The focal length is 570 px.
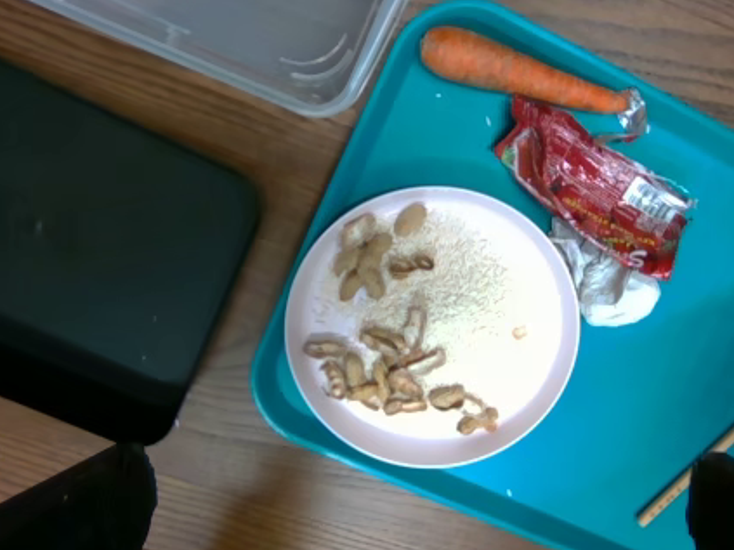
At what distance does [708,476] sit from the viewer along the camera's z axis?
0.278 ft

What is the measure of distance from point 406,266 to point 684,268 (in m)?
0.186

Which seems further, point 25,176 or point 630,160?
point 25,176

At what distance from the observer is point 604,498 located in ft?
1.297

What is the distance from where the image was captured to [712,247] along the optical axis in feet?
1.156

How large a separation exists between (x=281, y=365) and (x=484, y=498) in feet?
0.567

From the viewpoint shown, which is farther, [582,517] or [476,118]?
[582,517]

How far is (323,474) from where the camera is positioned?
0.404m

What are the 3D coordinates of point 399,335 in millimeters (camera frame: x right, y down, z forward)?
(22, 40, 367)

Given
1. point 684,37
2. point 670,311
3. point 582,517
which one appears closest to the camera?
point 684,37

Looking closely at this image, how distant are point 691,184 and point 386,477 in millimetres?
282

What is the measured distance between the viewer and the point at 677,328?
1.198 ft

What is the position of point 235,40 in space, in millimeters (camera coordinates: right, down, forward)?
(-78, -140, 344)

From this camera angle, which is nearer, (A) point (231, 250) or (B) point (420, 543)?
(A) point (231, 250)

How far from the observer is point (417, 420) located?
1.252ft

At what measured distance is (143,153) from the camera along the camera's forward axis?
0.362 m

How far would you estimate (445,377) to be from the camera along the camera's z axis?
37.2 centimetres

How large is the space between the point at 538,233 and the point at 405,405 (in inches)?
5.62

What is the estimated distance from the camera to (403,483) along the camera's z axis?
0.387m

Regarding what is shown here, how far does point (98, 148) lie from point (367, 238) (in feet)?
0.571

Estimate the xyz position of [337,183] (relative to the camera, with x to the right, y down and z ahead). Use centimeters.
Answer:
(-1.7, -5.5, 34.5)

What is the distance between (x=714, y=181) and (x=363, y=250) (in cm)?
23.1

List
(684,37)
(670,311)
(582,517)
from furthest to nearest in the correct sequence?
1. (582,517)
2. (670,311)
3. (684,37)
